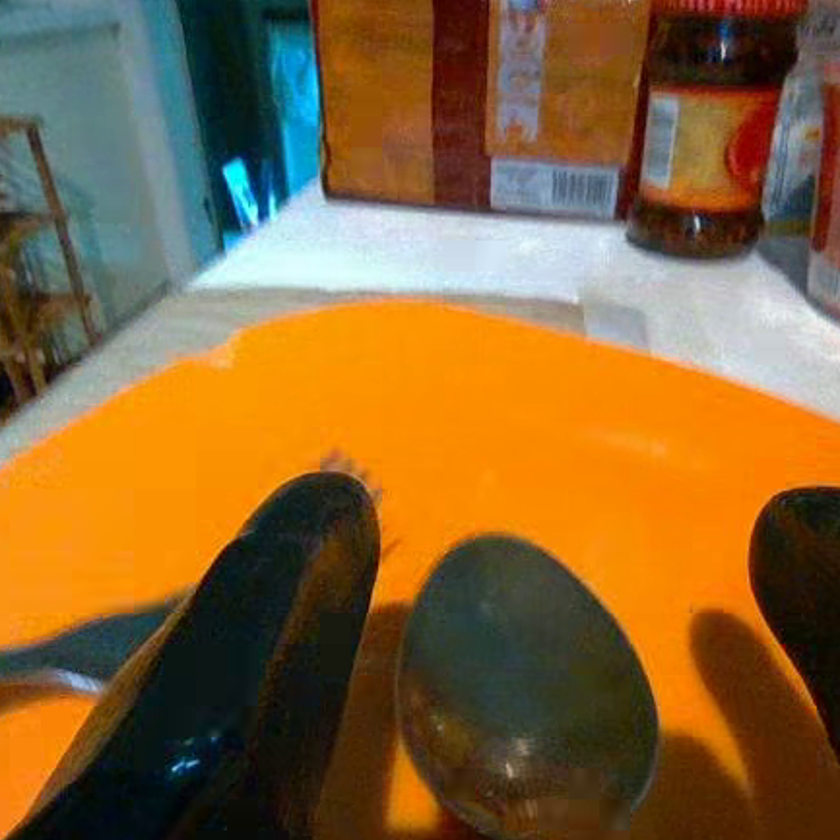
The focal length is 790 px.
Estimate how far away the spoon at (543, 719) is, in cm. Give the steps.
Actual span ~ 4.8 cm
Opposite edges: (415, 610), (639, 801)
Apparent span = sqrt((639 - 415)**2 + (801 - 610)**2) = 294 px
Distance = focal length * actual span / apparent span = 790 * 4.8 / 294 = 12.9 cm
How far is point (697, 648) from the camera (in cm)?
14.8
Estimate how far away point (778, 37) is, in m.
0.321
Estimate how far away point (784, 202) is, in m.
0.396
